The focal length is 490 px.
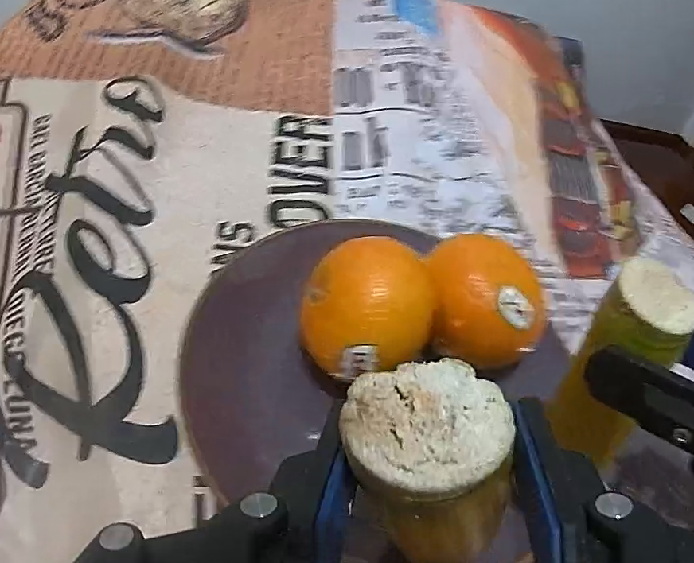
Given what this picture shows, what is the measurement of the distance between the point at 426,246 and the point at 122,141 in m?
0.204

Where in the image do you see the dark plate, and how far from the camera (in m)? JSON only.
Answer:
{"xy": [247, 373], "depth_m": 0.208}

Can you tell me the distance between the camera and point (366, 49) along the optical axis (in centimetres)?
42.1

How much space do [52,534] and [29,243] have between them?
0.155 metres

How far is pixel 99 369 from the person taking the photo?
20.2cm

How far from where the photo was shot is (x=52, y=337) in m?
0.204

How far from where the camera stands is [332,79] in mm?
393

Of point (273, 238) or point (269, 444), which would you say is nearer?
point (269, 444)

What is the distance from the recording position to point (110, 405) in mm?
192

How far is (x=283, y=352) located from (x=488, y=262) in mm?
102

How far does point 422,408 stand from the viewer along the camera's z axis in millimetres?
94

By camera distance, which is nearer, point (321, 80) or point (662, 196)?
point (321, 80)

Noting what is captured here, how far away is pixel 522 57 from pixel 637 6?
1312 mm

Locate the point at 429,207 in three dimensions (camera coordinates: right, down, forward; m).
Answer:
(0.054, -0.049, 0.319)

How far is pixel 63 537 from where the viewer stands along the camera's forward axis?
15.5 cm

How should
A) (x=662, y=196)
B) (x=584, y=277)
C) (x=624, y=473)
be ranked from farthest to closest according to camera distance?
(x=662, y=196) → (x=584, y=277) → (x=624, y=473)

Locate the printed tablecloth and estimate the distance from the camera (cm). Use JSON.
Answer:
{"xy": [40, 254], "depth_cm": 22.4}

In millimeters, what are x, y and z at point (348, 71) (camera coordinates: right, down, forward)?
(-4, -183, 400)

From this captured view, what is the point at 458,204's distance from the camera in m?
0.323
